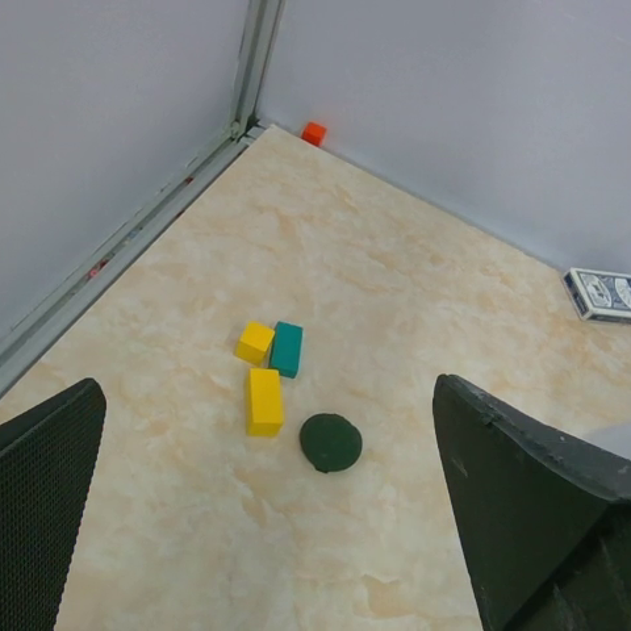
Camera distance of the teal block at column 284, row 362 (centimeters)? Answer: 50.1 cm
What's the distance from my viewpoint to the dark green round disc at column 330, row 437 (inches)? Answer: 18.6 in
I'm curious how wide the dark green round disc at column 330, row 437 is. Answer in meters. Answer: 0.050 m
